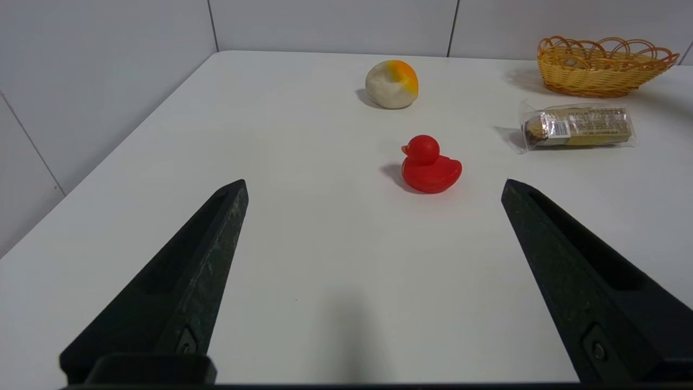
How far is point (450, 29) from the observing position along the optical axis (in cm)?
58.5

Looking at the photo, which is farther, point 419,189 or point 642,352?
point 419,189

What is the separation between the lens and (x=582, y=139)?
35.5 cm

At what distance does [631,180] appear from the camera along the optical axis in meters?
0.327

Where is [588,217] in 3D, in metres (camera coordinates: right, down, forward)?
(0.201, 0.017, 0.286)

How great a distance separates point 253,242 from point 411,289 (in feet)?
0.390

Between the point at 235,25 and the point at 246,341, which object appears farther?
the point at 235,25

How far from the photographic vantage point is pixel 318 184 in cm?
31.5

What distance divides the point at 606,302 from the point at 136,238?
0.937ft

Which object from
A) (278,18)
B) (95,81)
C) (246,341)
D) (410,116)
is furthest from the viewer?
(278,18)

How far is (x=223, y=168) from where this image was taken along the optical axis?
33.4cm

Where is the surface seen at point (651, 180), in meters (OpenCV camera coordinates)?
(0.290, -0.016, 0.328)

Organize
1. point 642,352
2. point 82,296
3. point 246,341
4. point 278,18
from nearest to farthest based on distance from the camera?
point 642,352 → point 246,341 → point 82,296 → point 278,18

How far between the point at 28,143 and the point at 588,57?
0.687 meters

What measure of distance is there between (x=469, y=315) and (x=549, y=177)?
188 millimetres

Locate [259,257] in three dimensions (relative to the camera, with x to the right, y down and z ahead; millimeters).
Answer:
(-62, 43, 249)

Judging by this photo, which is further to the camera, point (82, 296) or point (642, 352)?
point (82, 296)

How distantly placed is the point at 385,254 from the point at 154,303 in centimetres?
19.5

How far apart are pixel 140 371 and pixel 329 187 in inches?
10.25

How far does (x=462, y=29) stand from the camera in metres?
0.584

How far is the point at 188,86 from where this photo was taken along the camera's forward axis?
48.8 cm

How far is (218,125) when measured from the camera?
40.2cm

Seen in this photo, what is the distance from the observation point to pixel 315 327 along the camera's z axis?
8.20 inches
